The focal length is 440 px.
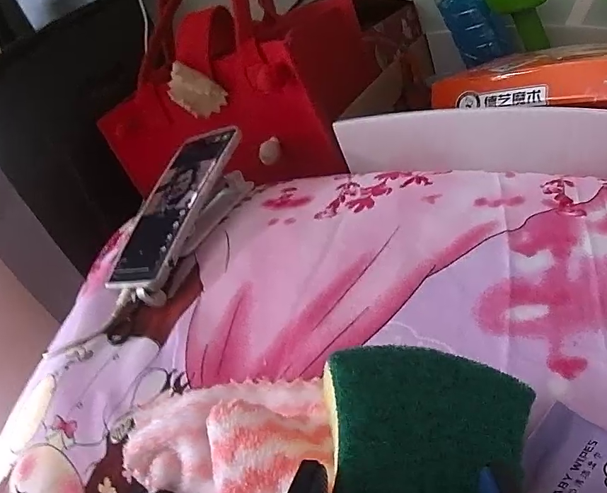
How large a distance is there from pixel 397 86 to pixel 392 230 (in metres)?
0.268

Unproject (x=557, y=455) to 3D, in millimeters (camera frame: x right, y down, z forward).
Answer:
(86, 69, 117)

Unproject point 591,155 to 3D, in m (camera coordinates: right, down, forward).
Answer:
(0.194, -0.077, 0.255)

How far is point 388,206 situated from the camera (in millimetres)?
292

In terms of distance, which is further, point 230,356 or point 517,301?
point 230,356

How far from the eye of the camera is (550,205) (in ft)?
0.767

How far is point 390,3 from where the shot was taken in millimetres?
469

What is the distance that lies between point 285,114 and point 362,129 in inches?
2.94

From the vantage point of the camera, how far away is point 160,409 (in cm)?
21.9

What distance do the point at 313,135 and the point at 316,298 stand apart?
0.181 m

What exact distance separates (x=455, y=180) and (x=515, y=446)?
217 mm

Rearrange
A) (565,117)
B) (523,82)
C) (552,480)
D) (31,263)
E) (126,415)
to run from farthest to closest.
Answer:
(31,263) → (523,82) → (565,117) → (126,415) → (552,480)

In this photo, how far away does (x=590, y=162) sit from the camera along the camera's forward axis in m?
0.258

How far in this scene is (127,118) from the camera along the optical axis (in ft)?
1.513

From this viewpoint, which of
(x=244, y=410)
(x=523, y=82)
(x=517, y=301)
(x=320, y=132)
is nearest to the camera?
(x=244, y=410)

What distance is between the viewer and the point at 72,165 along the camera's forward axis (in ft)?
1.617

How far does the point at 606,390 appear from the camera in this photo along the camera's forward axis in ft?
0.448

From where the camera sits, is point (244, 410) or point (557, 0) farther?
point (557, 0)

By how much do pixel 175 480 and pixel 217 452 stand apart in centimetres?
4.4

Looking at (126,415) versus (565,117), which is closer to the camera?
(126,415)

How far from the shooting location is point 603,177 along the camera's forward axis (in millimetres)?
255

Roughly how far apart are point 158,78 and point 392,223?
331 millimetres

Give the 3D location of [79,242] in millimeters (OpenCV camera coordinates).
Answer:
(-289, -22, 512)
